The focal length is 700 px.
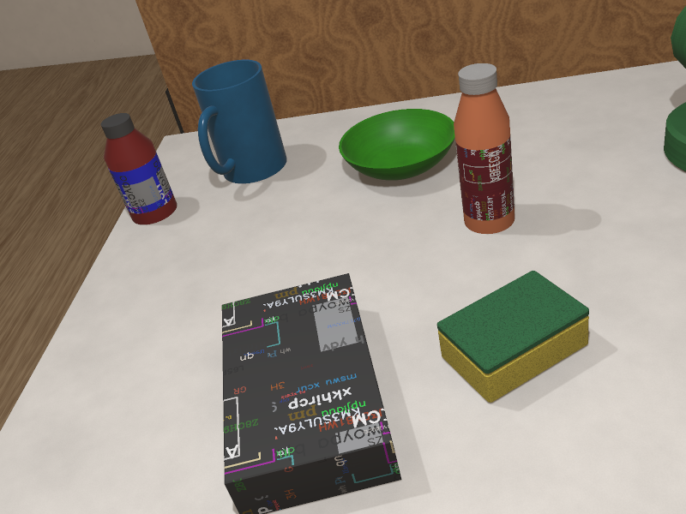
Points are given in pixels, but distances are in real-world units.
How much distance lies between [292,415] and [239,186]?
385 mm

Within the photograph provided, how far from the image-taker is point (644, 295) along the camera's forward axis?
532mm

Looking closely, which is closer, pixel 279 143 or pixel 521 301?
pixel 521 301

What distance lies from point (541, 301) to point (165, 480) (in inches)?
11.40

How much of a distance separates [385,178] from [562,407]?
317 millimetres

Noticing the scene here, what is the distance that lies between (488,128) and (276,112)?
492 millimetres

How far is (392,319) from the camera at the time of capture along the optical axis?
565mm

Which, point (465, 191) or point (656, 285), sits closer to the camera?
point (656, 285)

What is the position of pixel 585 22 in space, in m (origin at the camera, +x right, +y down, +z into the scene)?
(0.307, -0.298, 0.889)

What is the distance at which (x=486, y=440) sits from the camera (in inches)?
17.98

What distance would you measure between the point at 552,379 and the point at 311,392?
0.168 meters

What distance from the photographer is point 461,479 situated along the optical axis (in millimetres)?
438

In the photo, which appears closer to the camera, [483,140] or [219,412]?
[219,412]

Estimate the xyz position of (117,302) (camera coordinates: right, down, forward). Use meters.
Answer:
(-0.211, 0.043, 0.654)

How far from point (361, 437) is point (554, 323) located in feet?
0.512

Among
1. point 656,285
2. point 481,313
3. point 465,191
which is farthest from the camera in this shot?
point 465,191

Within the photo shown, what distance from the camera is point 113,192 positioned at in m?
2.527

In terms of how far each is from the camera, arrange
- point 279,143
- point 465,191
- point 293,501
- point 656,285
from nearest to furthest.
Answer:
point 293,501
point 656,285
point 465,191
point 279,143

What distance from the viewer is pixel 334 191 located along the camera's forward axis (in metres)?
0.735

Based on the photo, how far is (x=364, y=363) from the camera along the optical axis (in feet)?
1.563

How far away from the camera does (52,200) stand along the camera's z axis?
2572 millimetres

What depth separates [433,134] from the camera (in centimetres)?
75.9

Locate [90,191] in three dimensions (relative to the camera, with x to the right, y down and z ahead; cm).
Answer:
(-92.5, -24.0, 256.7)
